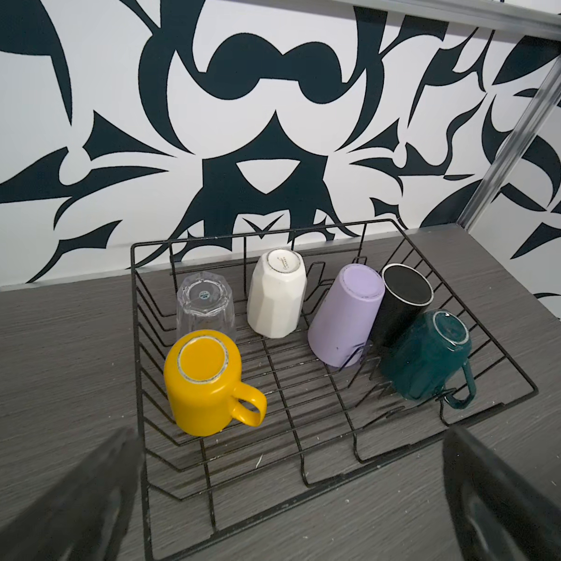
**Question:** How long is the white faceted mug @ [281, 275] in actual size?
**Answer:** 12.4 cm

